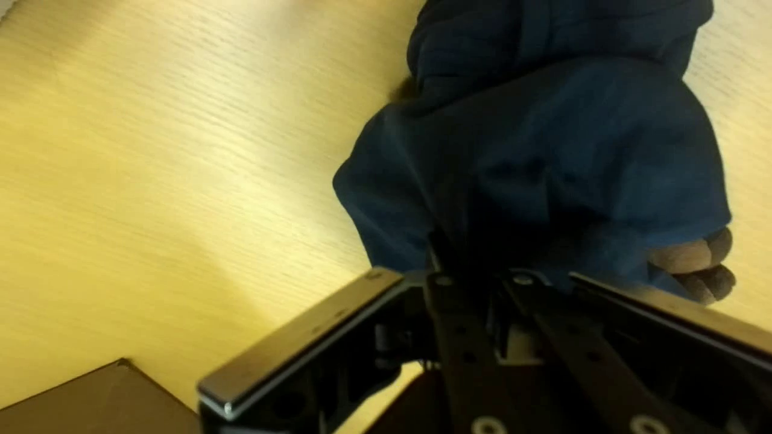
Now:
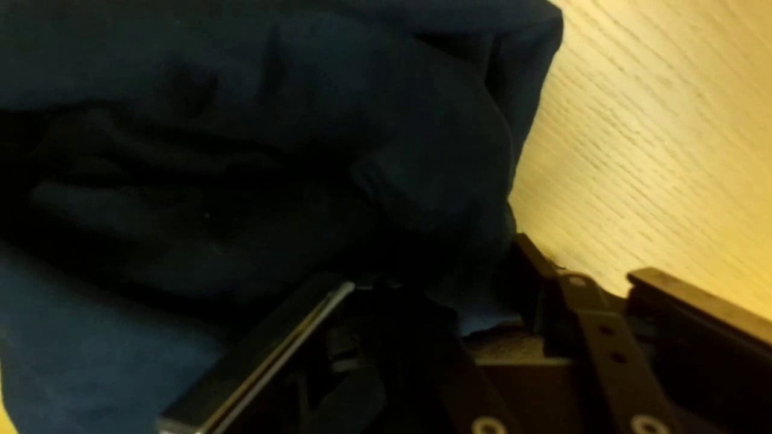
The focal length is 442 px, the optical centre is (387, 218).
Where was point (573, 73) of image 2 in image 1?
[710, 28]
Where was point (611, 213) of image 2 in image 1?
[737, 130]
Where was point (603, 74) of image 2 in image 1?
[736, 24]
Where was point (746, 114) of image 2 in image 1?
out of view
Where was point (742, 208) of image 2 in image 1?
out of view
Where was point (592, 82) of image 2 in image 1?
[726, 31]
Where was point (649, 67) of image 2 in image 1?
out of view
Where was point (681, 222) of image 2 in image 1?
out of view
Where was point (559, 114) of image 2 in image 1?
[697, 61]
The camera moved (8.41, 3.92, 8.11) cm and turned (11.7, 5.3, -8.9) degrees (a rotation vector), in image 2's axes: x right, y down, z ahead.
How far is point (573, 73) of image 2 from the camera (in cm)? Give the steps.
In image 1: (710, 28)
Lens distortion: small
Without the rotation = (710, 28) rotated by (-11.7, -5.3, 8.9) degrees = (653, 178)
Disparity in y = 178 − 73 = 105 px
Pixels from centre = 178 − 218 = -40 px
Depth = (focal length × move down − pixels from centre × move ahead) ÷ disparity = (442 × 3.92 − (-40) × 8.11) ÷ 105 = (1732.64 − (-324.4)) ÷ 105 = 2057.04 ÷ 105 = 19.6 cm
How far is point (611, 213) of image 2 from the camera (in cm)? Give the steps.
In image 1: (737, 130)
Lens distortion: small
Without the rotation = (737, 130) rotated by (-11.7, -5.3, 8.9) degrees = (675, 272)
Disparity in x = 675 − 611 = 64 px
Pixels from centre = 675 − 387 = 288 px
Depth = (focal length × move right − pixels from centre × move ahead) ÷ disparity = (442 × 8.41 − 288 × 8.11) ÷ 64 = (3717.22 − 2335.68) ÷ 64 = 1381.54 ÷ 64 = 21.6 cm
